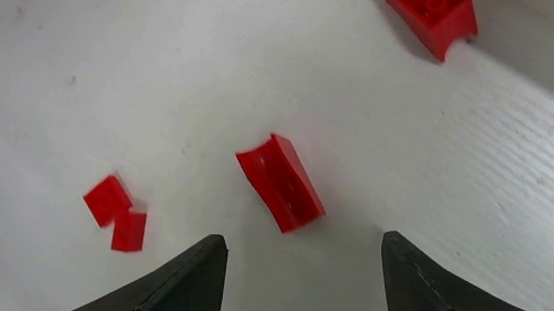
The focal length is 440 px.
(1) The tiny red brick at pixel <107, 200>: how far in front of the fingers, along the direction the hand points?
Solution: 29 millimetres.
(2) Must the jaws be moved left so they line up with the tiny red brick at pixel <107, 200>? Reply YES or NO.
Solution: YES.
